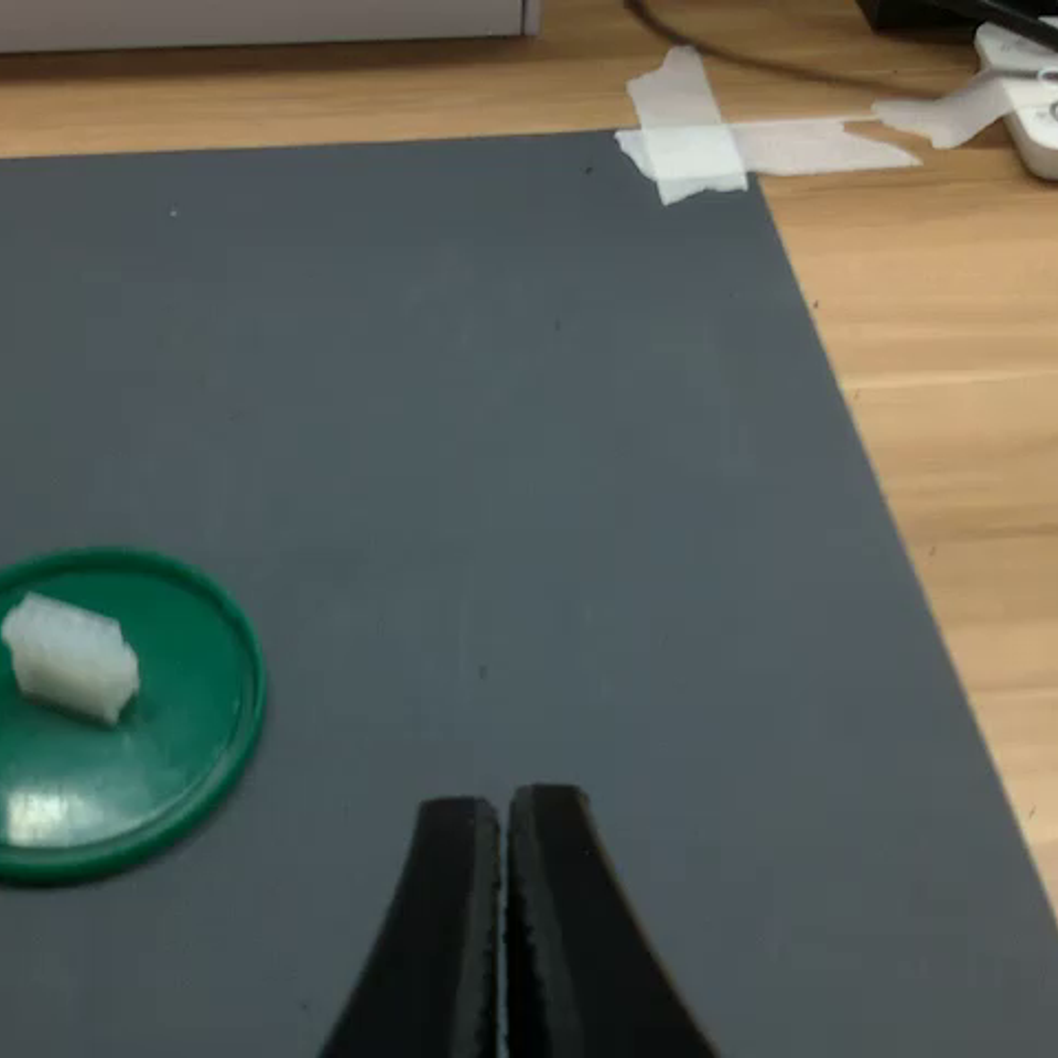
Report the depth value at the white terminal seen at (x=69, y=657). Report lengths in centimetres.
29.5
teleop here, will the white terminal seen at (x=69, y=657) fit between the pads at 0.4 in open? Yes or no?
No.
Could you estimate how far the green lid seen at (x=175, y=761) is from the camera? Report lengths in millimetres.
295
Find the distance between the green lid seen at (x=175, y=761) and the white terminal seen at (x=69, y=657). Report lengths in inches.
1.3
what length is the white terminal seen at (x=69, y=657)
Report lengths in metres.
0.032
